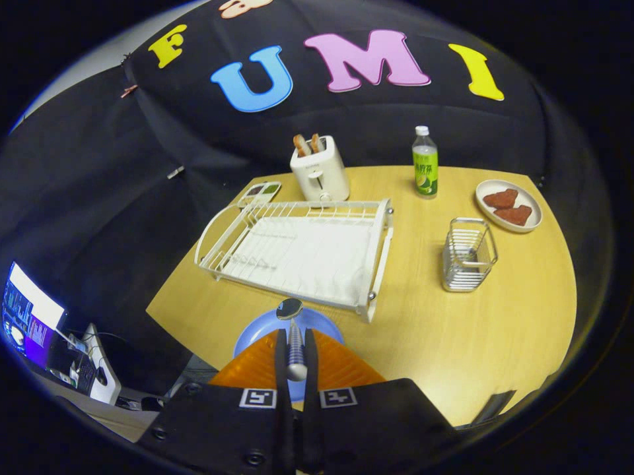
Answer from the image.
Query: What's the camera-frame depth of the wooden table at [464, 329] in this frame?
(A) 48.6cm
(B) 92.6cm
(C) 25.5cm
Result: C
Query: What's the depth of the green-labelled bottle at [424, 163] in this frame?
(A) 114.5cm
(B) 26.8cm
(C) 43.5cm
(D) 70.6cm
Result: C
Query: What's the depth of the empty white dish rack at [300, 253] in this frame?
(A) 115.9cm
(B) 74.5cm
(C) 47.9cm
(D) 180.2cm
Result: C
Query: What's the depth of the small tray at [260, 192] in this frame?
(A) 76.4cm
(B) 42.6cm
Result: A
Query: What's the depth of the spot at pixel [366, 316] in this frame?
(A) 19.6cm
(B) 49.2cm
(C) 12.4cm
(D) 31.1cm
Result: D
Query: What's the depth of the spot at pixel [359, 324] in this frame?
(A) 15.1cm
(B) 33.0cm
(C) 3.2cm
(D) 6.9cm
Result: B
